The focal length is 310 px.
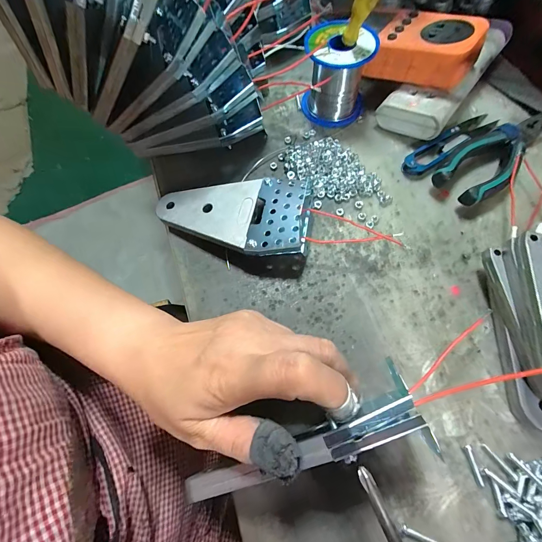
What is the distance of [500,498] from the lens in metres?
0.179

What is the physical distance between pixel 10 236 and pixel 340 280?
0.263 meters

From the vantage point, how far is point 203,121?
0.271m

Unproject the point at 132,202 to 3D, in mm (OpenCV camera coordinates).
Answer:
(-554, -276, 1231)

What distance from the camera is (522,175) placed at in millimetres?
277

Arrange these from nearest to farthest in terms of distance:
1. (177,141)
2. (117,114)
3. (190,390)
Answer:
(190,390) < (117,114) < (177,141)

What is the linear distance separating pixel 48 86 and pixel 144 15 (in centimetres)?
11.7

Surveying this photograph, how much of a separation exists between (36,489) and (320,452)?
0.504ft

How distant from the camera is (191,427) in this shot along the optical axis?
15.6cm

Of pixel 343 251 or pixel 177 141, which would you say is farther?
pixel 177 141

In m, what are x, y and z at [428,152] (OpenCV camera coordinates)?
(0.151, -0.113, 0.294)

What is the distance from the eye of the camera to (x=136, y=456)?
0.904 ft

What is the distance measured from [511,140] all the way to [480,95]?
0.261ft

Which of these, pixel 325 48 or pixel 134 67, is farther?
pixel 325 48

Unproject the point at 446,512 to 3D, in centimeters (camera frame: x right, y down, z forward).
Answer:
(10.5, 14.4, 18.3)

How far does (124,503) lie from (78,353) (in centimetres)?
13.1

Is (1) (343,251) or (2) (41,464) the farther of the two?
(1) (343,251)

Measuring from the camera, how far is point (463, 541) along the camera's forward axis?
177 millimetres

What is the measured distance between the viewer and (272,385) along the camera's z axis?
13.4 centimetres

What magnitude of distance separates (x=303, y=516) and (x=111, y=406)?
0.635 feet

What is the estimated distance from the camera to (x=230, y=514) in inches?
13.05

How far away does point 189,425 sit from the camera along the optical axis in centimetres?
15.6

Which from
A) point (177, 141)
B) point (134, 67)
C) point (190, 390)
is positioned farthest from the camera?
point (177, 141)
